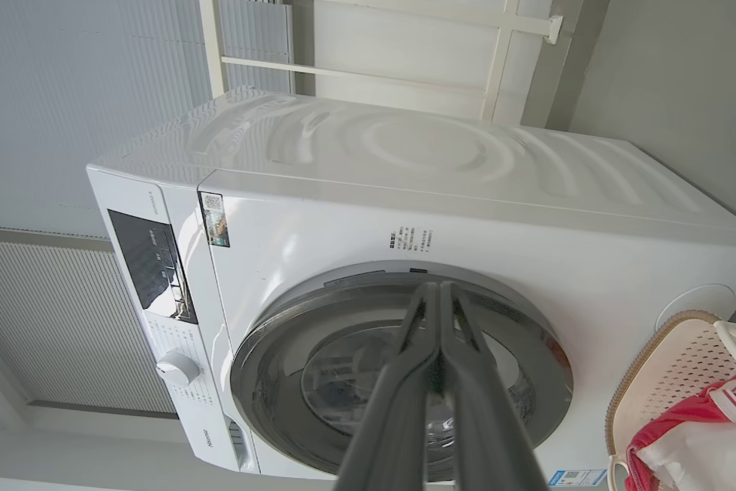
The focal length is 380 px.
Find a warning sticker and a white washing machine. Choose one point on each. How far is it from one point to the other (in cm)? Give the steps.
Warning sticker: at (409, 238), depth: about 42.9 cm
White washing machine: at (292, 204), depth: about 41.0 cm
Gap across the image: about 13.1 cm
Depth gap = 42.9 - 41.0 = 1.9 cm
Straight-line distance = sqrt(gap across the image^2 + depth gap^2) = sqrt(13.1^2 + 1.9^2) = 13.2 cm
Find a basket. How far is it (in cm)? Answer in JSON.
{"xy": [693, 355], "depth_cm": 47.6}
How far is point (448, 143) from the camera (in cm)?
61.8
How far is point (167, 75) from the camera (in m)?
1.147
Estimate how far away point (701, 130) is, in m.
0.622
